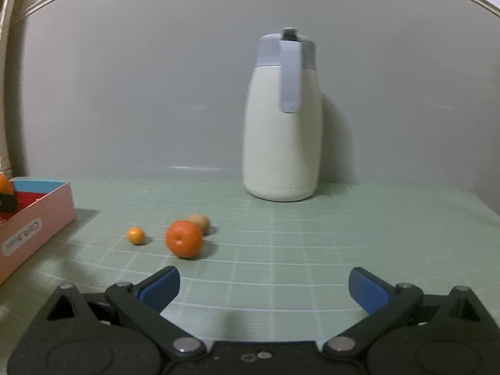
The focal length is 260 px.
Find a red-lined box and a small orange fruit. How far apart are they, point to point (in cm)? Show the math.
Red-lined box: pixel (45, 202), depth: about 25.7 cm
Small orange fruit: pixel (184, 237), depth: about 25.6 cm
Difference across the image: about 21.2 cm
Depth difference = 25.7 - 25.6 = 0.1 cm
Straight-line distance = sqrt(difference across the image^2 + depth difference^2) = sqrt(21.2^2 + 0.1^2) = 21.2 cm
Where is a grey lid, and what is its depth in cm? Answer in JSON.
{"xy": [268, 48], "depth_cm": 35.1}
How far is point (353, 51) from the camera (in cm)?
44.3
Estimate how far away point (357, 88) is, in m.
0.47
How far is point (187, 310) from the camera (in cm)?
20.1
